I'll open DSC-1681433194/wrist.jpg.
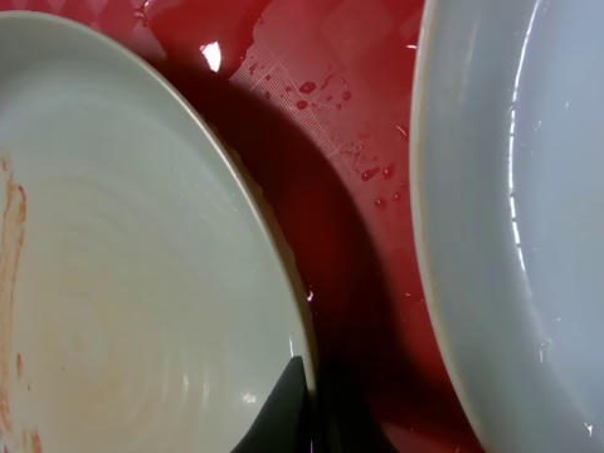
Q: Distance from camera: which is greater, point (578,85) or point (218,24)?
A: point (218,24)
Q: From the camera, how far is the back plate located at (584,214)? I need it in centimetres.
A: 6.9 cm
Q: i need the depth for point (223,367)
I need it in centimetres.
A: 10.6 cm
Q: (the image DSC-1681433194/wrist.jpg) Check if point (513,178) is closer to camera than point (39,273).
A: yes
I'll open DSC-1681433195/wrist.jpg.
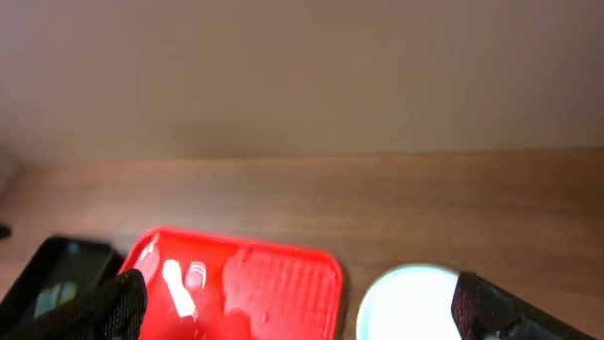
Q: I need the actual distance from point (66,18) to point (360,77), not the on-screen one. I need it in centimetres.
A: 47.1 cm
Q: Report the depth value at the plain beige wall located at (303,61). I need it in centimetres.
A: 49.6 cm
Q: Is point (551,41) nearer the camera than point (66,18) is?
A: yes
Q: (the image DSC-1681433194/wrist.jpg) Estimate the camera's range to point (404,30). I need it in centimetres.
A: 8.3 cm
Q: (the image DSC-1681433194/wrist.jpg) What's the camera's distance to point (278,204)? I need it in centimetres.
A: 10.0 cm
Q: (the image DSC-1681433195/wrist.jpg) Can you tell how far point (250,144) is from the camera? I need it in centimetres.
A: 68.3 cm
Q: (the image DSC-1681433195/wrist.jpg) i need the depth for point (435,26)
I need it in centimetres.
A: 42.5 cm
